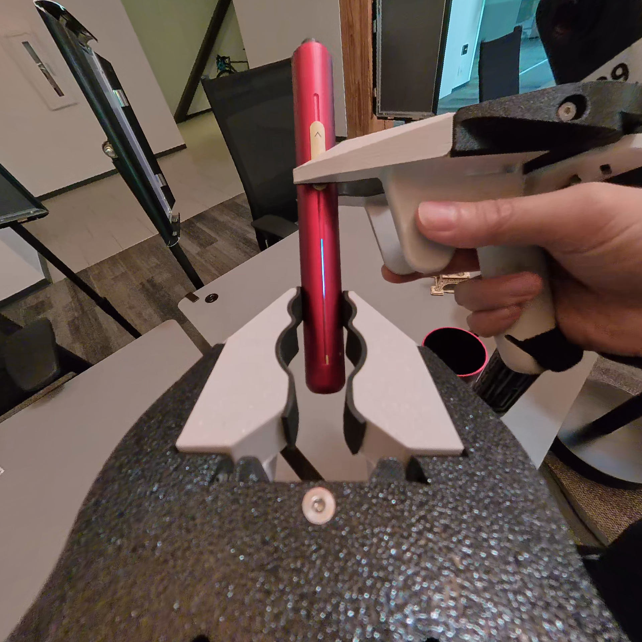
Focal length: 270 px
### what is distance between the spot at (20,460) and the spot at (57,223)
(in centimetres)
403.2

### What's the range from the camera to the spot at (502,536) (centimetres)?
4.7

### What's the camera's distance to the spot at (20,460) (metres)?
0.499

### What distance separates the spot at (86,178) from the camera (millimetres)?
4127

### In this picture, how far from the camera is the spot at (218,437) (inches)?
2.6

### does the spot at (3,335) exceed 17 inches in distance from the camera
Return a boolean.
true

